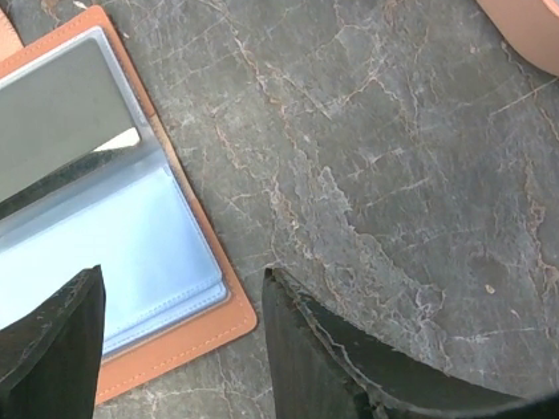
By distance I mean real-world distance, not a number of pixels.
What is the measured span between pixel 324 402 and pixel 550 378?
0.17 metres

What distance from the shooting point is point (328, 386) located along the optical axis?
0.08 metres

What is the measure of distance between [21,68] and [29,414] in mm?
212

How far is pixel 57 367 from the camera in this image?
88 mm

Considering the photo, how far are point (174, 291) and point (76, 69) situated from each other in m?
0.11

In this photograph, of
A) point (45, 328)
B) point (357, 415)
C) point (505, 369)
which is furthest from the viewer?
point (505, 369)

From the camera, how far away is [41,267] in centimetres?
23.0

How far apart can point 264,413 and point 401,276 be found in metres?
0.08

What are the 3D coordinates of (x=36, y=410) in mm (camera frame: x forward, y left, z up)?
(77, 34, -29)

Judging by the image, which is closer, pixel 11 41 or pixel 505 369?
pixel 505 369

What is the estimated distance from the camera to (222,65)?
24.8 cm

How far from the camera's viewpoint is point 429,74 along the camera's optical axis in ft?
0.80

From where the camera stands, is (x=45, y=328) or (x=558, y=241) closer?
(x=45, y=328)

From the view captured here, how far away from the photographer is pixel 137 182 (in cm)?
23.4

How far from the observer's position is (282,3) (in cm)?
25.0

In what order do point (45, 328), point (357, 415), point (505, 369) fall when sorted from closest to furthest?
point (357, 415) < point (45, 328) < point (505, 369)

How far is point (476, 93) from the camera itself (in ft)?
0.79

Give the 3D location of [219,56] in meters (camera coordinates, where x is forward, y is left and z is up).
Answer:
(0.249, 0.026, 0.067)

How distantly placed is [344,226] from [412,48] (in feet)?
0.26

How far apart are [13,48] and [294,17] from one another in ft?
0.43

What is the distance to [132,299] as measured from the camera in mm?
228

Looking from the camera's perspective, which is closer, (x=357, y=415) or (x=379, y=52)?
(x=357, y=415)

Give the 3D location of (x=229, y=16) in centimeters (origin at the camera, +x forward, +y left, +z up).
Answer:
(25.1, 2.3, 8.4)
